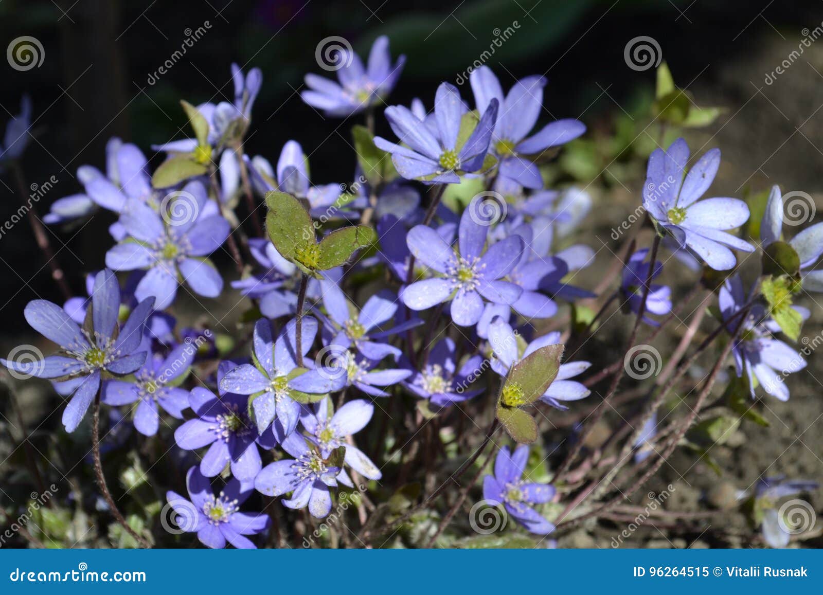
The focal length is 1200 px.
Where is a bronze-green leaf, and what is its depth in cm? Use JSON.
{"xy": [291, 230], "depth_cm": 25.7}
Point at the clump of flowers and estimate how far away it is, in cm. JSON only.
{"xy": [403, 319], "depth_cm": 29.8}
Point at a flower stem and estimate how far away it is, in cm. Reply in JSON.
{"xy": [103, 476], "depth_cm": 27.8}
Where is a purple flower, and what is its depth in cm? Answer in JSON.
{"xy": [691, 211], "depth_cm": 28.6}
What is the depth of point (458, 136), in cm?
28.5
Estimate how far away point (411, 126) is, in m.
0.281
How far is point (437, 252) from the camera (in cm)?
28.2
